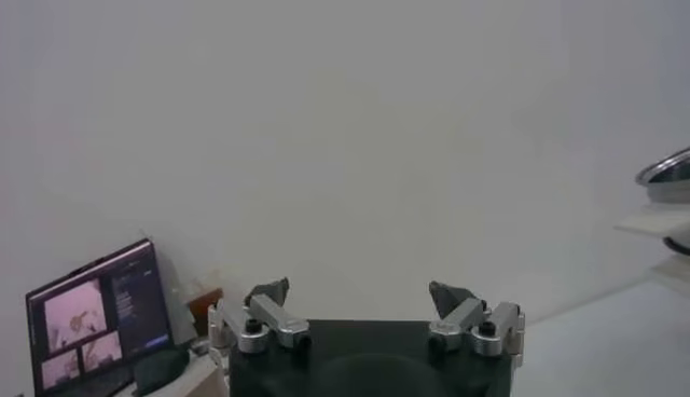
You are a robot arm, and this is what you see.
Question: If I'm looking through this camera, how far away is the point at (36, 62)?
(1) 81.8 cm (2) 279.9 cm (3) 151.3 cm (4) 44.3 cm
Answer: (1) 81.8 cm

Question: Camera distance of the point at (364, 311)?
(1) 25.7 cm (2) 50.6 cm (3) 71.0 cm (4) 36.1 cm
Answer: (3) 71.0 cm

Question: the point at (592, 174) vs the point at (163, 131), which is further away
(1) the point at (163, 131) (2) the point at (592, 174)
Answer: (1) the point at (163, 131)

